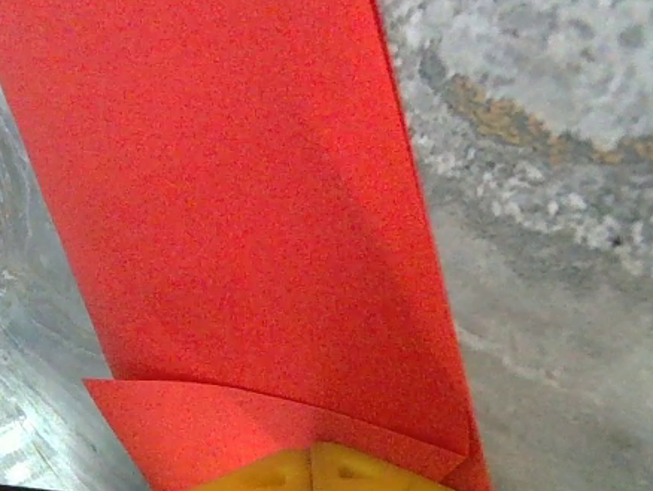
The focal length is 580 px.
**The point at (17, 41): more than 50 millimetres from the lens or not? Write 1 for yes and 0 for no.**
1

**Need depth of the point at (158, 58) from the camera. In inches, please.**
About 3.5 inches.

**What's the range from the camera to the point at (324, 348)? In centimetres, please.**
About 8.4 centimetres from the camera.

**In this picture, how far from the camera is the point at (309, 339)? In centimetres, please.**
8.6 centimetres, roughly.

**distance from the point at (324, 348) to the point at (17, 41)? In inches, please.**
Straight line: 3.8 inches.

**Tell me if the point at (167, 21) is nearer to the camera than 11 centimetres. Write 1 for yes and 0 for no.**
1

